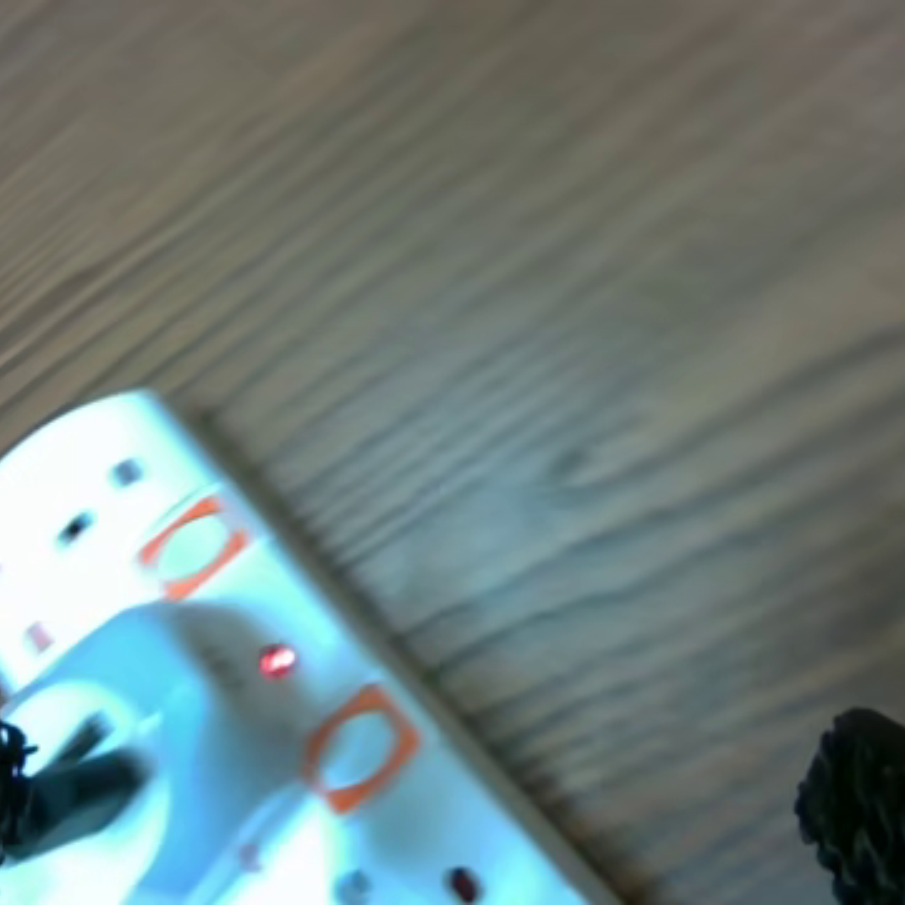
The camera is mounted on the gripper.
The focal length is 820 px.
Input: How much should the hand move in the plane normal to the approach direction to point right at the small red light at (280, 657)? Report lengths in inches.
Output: Left by 1.2 in, down by 1.4 in
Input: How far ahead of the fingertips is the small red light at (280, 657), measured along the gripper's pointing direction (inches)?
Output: Around 2.4 in
